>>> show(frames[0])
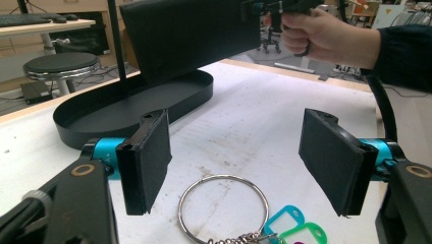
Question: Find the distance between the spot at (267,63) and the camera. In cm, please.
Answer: 287.7 cm

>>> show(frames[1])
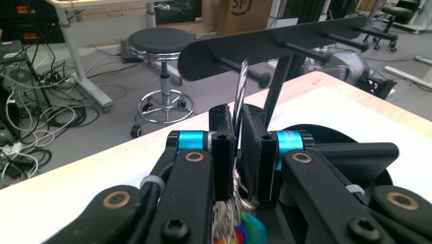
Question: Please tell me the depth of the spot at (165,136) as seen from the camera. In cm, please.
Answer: 36.2 cm

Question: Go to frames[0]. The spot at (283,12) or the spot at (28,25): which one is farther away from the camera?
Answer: the spot at (28,25)

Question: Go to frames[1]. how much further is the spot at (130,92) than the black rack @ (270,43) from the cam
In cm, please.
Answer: 141.7 cm

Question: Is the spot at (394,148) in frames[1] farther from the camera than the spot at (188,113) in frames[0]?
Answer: no

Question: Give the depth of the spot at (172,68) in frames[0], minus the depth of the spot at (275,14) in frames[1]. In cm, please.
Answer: -169.5 cm

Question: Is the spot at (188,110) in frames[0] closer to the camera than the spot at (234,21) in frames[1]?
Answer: yes

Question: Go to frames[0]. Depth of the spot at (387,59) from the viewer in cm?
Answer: 35.4 cm

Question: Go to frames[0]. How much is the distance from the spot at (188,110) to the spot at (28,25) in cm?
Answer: 140.7 cm

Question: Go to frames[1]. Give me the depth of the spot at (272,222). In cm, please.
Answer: 24.9 cm

